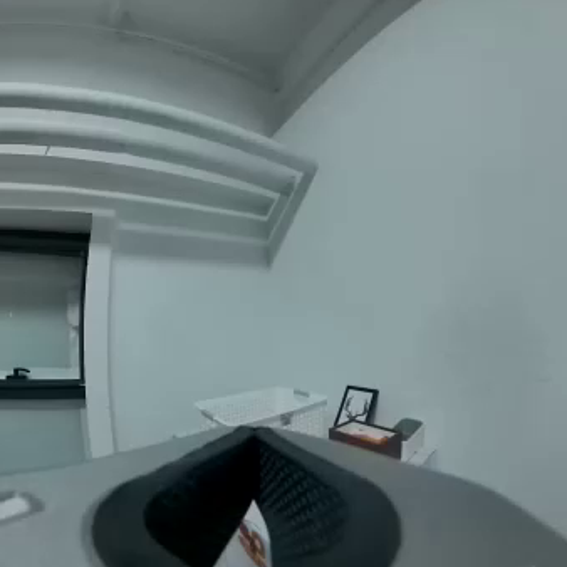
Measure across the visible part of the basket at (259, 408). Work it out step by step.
Actual span ≈ 40.6 cm
Edges: (202, 401), (329, 414)
Span in the image = √((329 − 202)² + (414 − 401)²) = 128 px
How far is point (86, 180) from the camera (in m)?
1.165
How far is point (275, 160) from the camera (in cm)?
118.9
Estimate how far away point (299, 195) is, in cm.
140.2
